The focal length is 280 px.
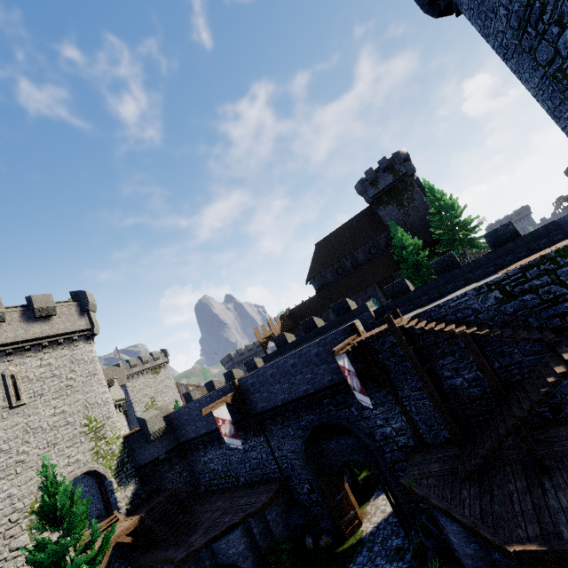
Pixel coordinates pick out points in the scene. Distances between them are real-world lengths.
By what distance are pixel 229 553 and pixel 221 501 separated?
4.77 meters

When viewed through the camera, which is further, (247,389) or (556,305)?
(247,389)

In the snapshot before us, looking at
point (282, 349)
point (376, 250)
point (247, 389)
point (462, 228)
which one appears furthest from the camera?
point (376, 250)

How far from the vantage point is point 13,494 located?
17000 millimetres

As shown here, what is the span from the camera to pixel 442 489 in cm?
1088

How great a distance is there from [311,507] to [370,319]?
12474 millimetres

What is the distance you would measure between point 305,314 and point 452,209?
2461 centimetres

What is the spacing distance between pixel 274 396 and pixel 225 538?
7.76 meters

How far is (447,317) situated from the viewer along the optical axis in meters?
13.3

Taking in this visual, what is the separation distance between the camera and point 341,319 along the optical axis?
63.9ft

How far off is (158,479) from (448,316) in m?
24.4

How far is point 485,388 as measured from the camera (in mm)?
12711

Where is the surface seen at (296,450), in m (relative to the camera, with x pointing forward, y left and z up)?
(18.38, -0.83, -10.77)

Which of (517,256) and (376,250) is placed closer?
(517,256)

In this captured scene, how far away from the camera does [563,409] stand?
11.4m

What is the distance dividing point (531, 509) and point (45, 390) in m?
27.2

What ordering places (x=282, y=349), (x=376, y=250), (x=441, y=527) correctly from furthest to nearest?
(x=376, y=250) → (x=282, y=349) → (x=441, y=527)

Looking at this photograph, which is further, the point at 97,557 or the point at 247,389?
the point at 247,389

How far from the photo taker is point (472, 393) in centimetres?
1298

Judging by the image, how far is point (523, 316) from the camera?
1184cm

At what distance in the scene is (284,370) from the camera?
704 inches

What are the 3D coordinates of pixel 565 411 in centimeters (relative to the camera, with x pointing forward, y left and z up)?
(1134, -1125, -508)

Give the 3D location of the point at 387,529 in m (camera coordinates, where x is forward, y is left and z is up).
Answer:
(15.93, -5.80, -13.76)
